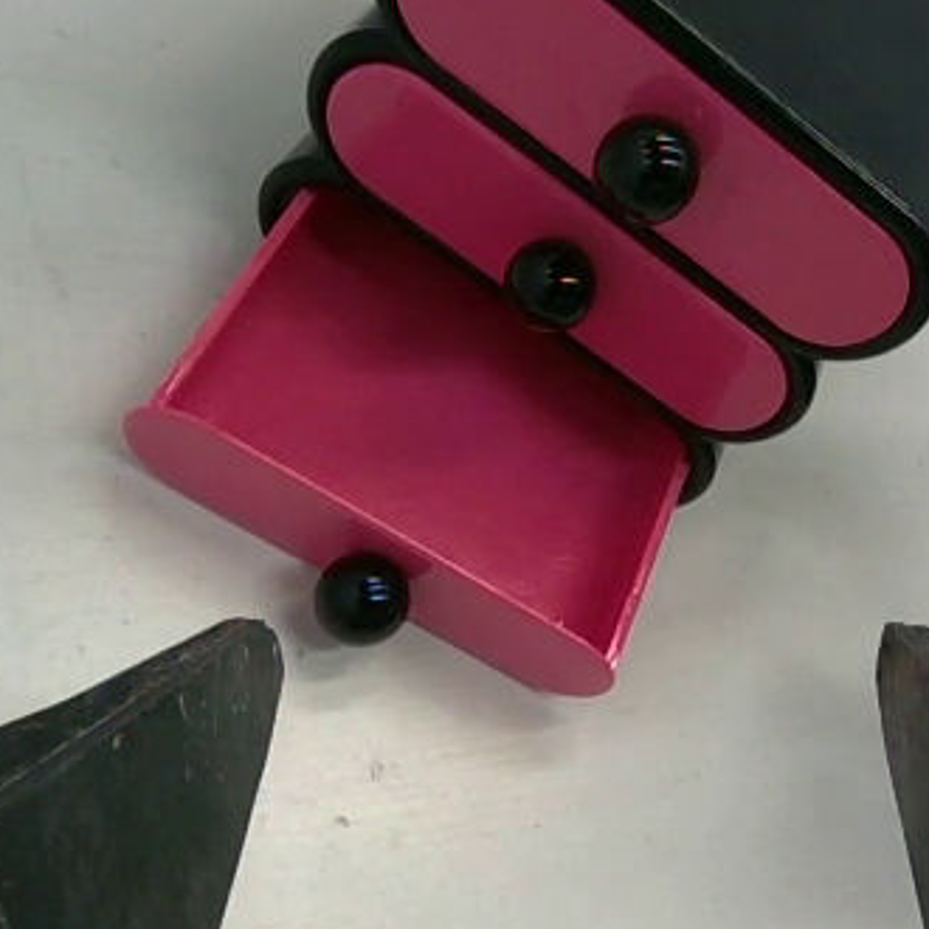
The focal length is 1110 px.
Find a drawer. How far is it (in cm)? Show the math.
Pixel: (403, 130)
Opposite edges: (320, 64), (781, 430)
Span in pixels = sqrt((781 - 320)^2 + (430 - 64)^2) = 589 px
Real span ≈ 19.2 cm
Depth = focal length * real span / span in pixels = 1110 * 19.2 / 589 = 36.2 cm
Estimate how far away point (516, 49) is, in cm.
31.1
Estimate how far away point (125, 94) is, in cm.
41.6
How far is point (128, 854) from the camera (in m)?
0.106
